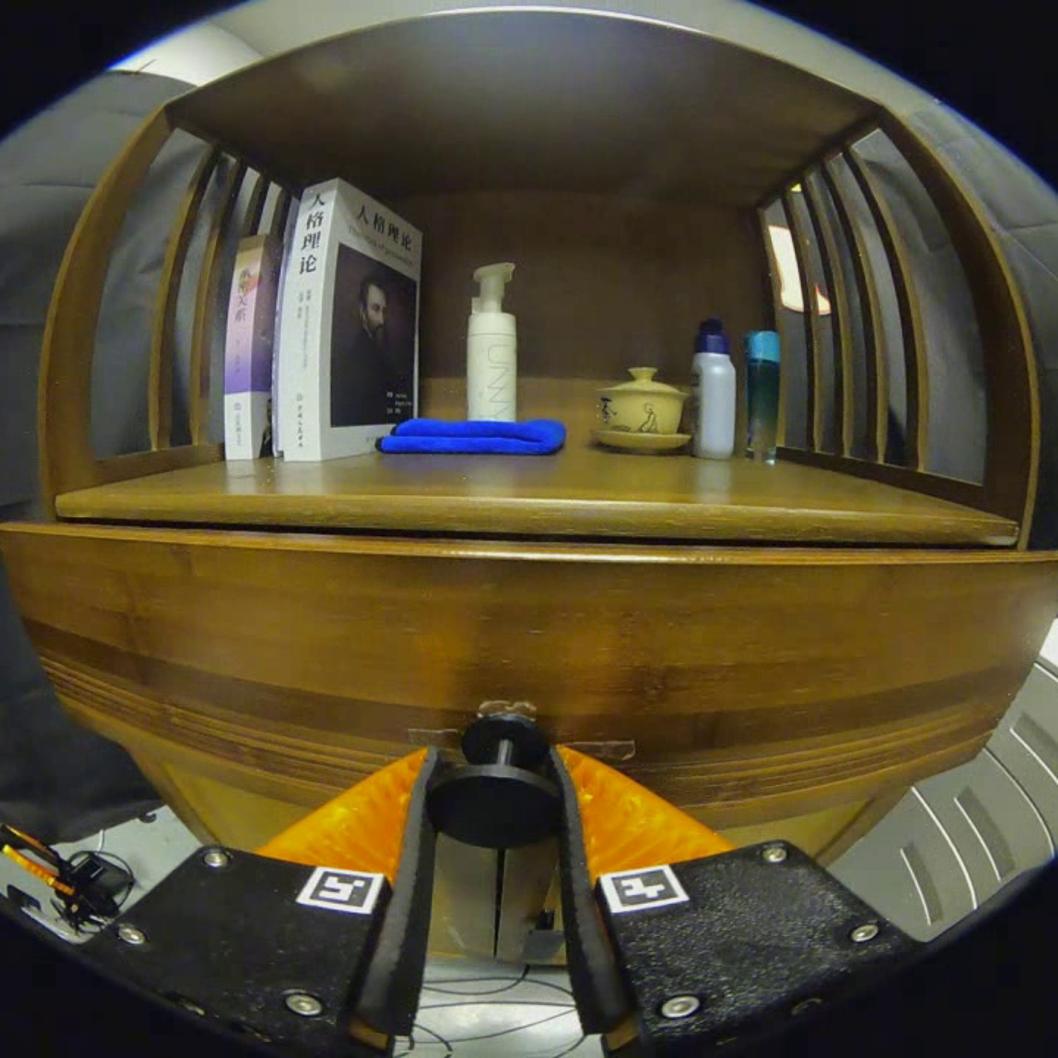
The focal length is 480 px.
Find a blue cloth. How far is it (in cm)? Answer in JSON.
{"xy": [423, 435], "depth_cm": 37.2}
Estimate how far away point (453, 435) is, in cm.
36.8
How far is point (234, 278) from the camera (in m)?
0.313
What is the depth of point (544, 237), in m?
0.434
